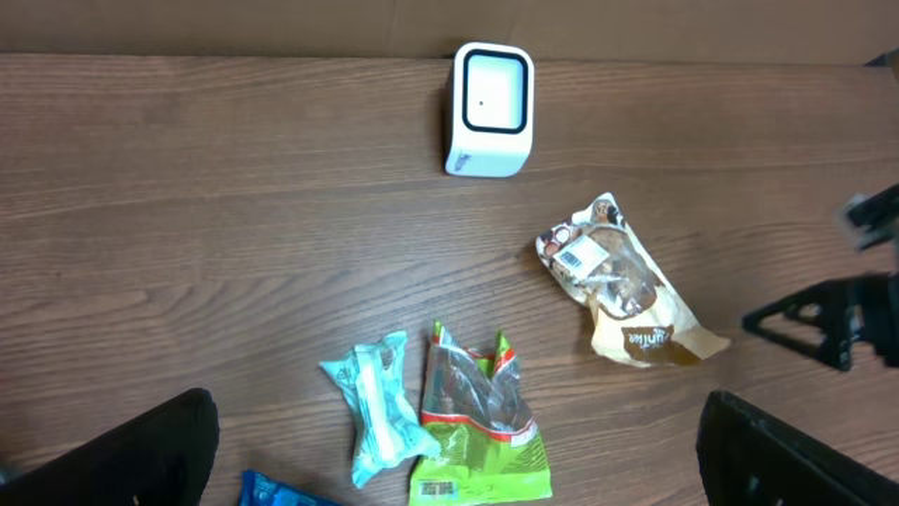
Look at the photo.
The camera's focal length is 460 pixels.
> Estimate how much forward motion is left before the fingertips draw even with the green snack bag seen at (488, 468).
22.3 cm
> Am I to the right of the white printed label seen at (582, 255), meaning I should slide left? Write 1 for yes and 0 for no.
0
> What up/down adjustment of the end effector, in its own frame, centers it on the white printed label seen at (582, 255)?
down 14.8 cm
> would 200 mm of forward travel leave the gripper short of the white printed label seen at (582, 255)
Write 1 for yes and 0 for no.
1
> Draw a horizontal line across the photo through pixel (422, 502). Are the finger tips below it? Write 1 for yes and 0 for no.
0
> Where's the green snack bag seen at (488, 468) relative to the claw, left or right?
right
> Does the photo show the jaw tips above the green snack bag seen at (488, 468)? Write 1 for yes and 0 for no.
1
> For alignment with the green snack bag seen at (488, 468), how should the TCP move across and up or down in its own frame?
right 3.4 cm, down 29.6 cm
